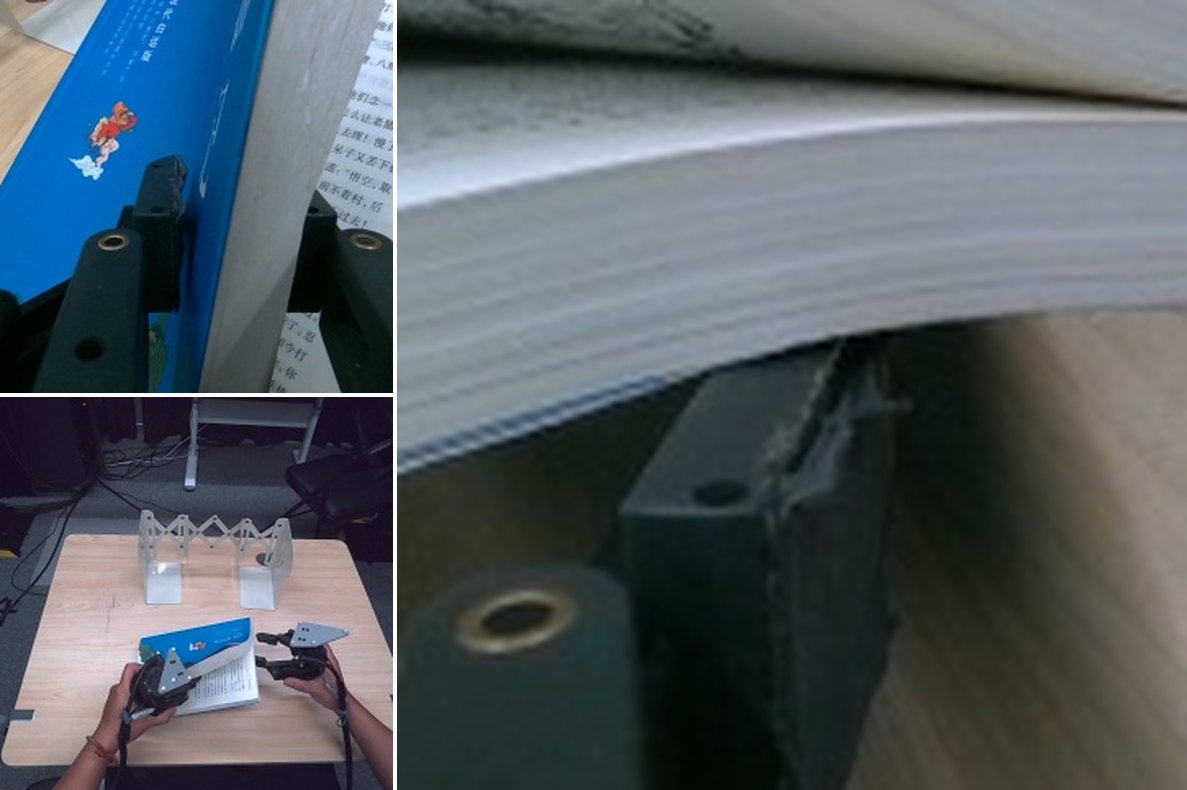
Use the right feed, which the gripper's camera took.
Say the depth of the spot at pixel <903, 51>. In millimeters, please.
Depth: 112 mm.
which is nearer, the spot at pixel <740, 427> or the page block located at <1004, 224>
The spot at pixel <740, 427>, I think.
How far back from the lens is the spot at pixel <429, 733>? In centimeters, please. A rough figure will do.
Close to 6 cm.
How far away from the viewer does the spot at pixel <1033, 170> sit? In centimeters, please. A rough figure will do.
11 cm.
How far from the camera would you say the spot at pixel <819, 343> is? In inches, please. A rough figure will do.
About 4 in.
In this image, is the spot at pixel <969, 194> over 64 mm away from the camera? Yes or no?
Yes
